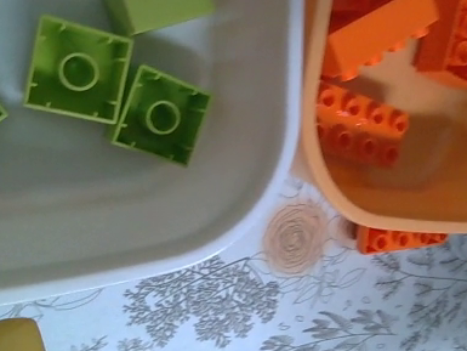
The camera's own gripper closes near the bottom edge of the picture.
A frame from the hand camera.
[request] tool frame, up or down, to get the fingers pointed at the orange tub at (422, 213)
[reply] down
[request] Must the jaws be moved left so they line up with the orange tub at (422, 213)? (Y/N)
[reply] N
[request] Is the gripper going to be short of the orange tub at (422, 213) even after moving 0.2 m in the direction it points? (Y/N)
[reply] N
